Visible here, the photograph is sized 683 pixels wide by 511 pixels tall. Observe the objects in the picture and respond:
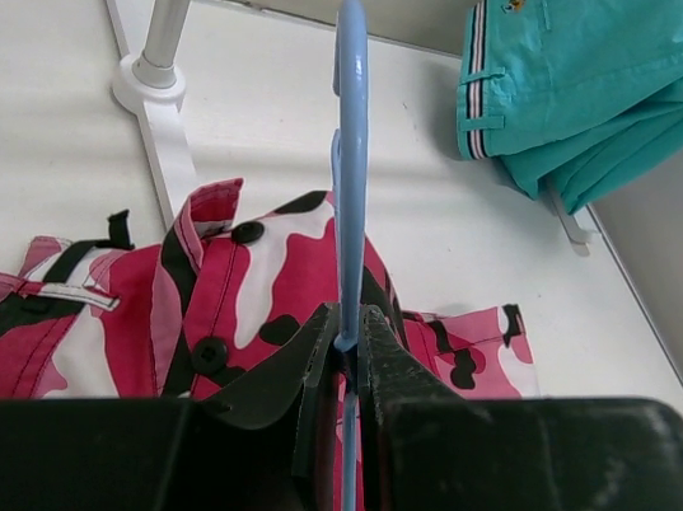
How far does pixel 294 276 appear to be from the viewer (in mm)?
271

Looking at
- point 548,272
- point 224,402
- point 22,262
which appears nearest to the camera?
point 224,402

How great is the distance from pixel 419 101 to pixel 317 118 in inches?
6.56

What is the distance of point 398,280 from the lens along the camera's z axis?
47.9 cm

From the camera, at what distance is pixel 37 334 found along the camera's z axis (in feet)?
0.893

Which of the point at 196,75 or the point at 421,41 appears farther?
the point at 421,41

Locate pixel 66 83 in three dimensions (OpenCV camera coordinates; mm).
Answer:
(-232, -146, 431)

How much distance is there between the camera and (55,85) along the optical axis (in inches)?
16.72

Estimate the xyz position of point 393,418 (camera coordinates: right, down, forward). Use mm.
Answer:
(4, 11, 33)

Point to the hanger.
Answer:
[350, 176]

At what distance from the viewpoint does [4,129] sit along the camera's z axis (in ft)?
1.272

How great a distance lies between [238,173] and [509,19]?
1.226 feet

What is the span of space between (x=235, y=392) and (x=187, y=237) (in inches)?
7.70

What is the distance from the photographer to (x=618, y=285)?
0.631 m

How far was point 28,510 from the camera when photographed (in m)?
0.031

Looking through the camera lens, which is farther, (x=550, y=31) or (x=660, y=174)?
(x=660, y=174)

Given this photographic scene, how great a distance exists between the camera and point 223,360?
0.247 m

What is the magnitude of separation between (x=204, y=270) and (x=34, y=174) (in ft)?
0.670
